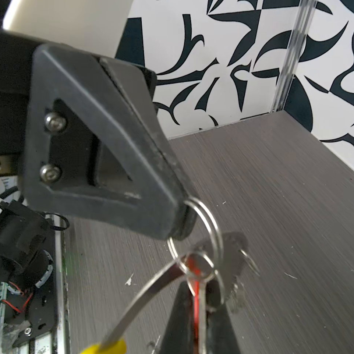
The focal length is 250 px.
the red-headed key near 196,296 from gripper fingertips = 1.4 cm
